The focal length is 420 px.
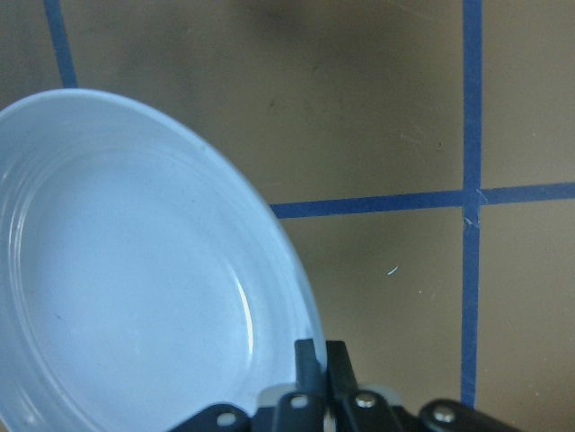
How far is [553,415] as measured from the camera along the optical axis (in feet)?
0.94

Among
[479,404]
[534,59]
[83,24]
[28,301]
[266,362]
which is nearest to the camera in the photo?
[266,362]

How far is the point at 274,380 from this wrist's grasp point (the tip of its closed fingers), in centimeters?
2.4

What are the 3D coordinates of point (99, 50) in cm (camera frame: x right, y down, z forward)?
(-11.5, -10.0, 25.2)

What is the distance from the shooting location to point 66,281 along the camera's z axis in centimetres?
19.0

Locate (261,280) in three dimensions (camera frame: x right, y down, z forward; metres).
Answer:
(-0.011, 0.025, 0.166)

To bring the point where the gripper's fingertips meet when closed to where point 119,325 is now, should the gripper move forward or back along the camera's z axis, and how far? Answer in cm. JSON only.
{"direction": "forward", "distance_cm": 2.7}

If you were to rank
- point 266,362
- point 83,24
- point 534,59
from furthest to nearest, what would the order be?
1. point 83,24
2. point 534,59
3. point 266,362

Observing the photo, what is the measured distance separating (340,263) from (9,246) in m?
0.18

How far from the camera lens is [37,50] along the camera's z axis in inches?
10.09

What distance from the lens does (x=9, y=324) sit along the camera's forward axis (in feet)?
0.64

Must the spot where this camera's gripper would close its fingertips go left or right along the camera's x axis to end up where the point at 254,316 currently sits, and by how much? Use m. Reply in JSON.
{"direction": "left", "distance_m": 0.026}

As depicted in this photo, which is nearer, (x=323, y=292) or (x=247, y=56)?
(x=247, y=56)

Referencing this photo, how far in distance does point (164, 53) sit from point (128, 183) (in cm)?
11.2

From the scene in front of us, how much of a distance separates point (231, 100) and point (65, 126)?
10.5cm

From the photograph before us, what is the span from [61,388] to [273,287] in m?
0.12

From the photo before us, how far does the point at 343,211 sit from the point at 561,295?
14.7 centimetres

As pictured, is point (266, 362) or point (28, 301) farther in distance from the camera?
point (28, 301)

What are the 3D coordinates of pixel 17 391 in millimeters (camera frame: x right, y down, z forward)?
(-130, 84, 198)

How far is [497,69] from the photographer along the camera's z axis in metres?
0.23

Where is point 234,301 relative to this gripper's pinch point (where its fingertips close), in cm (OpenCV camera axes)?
(-3.5, -2.2, 1.3)

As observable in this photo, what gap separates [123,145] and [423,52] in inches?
6.59

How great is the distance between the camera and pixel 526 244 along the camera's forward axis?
0.26 m

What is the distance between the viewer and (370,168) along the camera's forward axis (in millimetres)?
253

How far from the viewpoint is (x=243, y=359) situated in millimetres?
178

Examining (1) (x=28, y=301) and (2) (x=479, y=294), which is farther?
(2) (x=479, y=294)

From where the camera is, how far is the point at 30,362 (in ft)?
0.65
